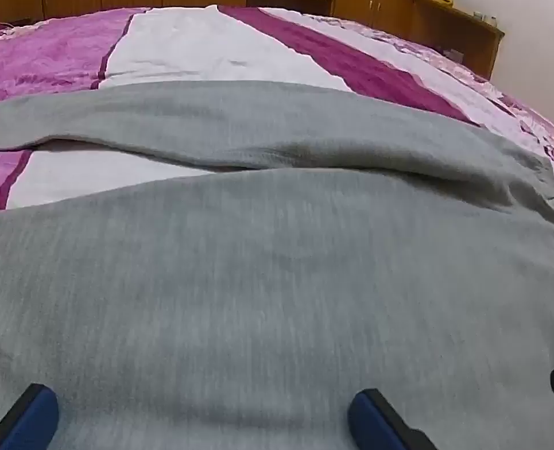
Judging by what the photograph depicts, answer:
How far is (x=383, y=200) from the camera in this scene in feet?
0.599

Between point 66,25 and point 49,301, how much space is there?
1065mm

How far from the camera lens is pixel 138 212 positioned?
14.5 centimetres

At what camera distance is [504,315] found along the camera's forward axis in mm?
141

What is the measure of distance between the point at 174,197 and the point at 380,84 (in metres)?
0.371

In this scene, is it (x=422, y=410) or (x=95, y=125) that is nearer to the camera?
(x=422, y=410)

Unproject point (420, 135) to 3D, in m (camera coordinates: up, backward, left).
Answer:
(0.080, -0.280, -0.125)

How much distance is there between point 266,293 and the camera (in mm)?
127

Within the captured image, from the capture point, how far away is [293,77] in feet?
1.258

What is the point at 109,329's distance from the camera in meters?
0.102

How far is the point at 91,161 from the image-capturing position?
0.182 meters

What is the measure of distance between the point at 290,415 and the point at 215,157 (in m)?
0.142

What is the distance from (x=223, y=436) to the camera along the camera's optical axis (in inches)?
3.29

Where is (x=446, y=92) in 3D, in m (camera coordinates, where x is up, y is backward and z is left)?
(0.219, -0.494, -0.277)

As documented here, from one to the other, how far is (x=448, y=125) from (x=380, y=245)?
25.2cm

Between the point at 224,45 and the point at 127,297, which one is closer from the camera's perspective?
the point at 127,297

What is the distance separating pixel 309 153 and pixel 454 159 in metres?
0.105

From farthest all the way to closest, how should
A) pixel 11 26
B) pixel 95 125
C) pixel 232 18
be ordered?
pixel 11 26 > pixel 232 18 > pixel 95 125

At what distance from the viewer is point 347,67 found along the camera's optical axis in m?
0.472

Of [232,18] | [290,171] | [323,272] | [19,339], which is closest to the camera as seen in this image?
[19,339]

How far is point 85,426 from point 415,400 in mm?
104

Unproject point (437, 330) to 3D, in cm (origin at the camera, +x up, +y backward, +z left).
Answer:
(-3.8, -12.5, -6.5)

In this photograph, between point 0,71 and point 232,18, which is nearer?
point 0,71
